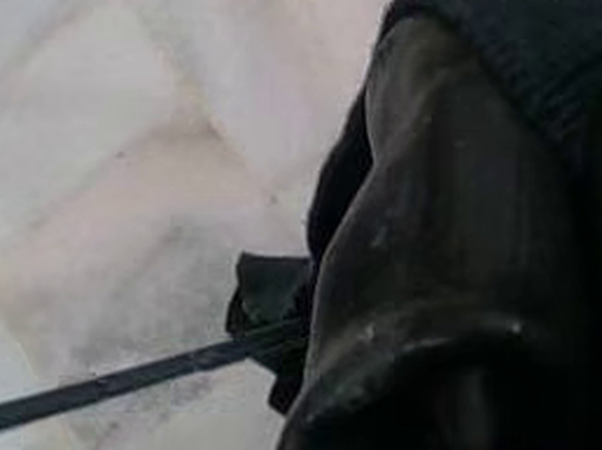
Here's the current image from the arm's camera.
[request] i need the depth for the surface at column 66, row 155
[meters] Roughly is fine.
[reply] 0.92
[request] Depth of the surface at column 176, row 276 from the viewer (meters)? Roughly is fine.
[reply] 0.88
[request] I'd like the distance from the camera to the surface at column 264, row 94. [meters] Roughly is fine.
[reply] 0.91
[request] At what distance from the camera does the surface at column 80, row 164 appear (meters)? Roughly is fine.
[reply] 0.92
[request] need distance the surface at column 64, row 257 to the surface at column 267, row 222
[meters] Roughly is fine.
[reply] 0.19
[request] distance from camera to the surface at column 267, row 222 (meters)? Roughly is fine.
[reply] 0.88
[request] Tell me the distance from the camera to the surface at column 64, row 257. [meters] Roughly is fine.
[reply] 0.90
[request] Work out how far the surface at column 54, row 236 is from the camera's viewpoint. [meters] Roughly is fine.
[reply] 0.90
